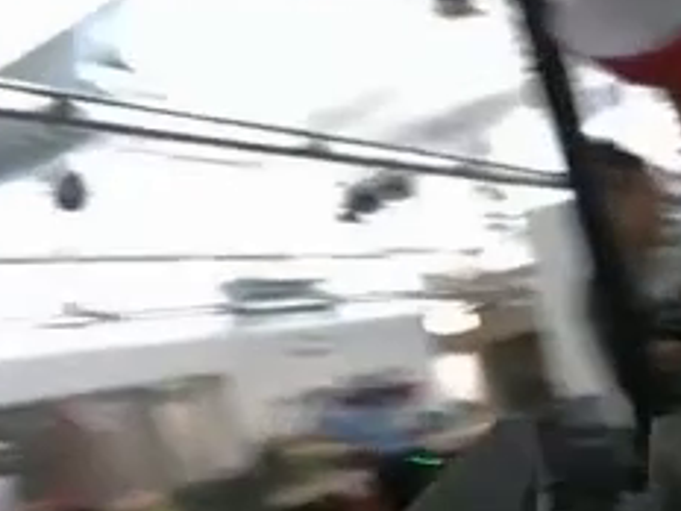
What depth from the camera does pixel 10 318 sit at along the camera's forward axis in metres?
4.31

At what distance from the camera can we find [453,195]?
4372mm

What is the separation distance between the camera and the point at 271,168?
4.36 m

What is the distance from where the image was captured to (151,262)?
14.213 ft

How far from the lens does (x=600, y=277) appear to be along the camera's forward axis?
0.84 m

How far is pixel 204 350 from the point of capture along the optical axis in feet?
13.98

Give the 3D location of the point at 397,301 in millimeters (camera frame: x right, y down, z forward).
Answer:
(277, 210, 4351)

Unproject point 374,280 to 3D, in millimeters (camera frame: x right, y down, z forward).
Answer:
(172, 117, 4356)

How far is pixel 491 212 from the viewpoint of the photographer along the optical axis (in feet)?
14.33

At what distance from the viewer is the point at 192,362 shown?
424.7 centimetres

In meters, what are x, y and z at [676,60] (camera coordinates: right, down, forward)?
(0.281, -0.164, 0.765)

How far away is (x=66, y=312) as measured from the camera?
14.138 feet
